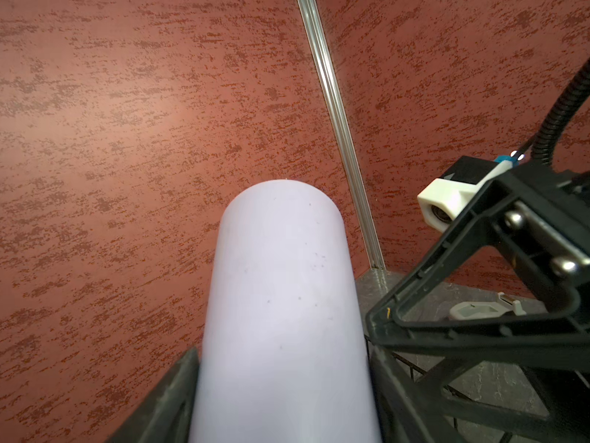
The surface at (126, 61) appears at a camera distance of 17.8 inches.
The extra depth of the surface at (496, 62) over the surface at (232, 336) is 15.4 inches.
The grey tape dispenser seen at (479, 309) is at a depth of 18.7 inches.
Along the camera's viewing axis, the surface at (145, 296) is 18.8 inches out.
The surface at (127, 31) has a depth from the camera of 17.9 inches.
Of the surface at (421, 34) and the surface at (56, 333), the shallower in depth is the surface at (56, 333).
The surface at (421, 34) and the grey tape dispenser seen at (479, 309) are 21.1 inches apart.
